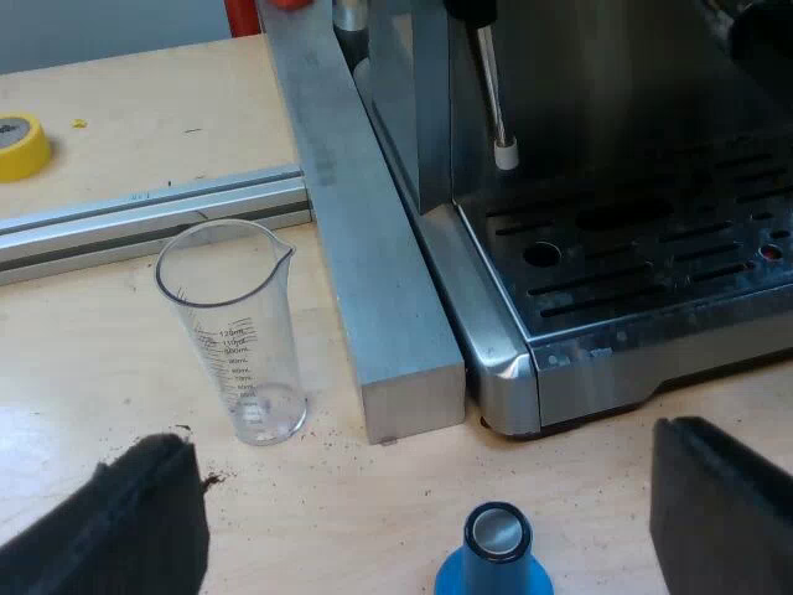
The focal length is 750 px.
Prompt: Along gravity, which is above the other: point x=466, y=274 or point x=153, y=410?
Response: point x=466, y=274

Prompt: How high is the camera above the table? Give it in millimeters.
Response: 324

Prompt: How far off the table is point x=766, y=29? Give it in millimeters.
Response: 192

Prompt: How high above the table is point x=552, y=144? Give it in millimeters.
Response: 80

